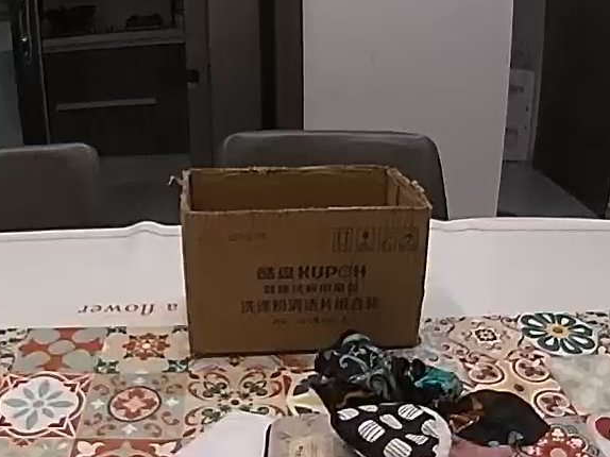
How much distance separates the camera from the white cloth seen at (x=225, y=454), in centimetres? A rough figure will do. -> Approx. 52 cm.
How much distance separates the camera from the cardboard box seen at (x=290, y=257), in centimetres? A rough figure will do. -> Approx. 61 cm.
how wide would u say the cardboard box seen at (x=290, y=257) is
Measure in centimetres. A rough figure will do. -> Approx. 23 cm.
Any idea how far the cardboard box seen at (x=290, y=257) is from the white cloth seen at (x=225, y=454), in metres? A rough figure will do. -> Approx. 0.19 m.
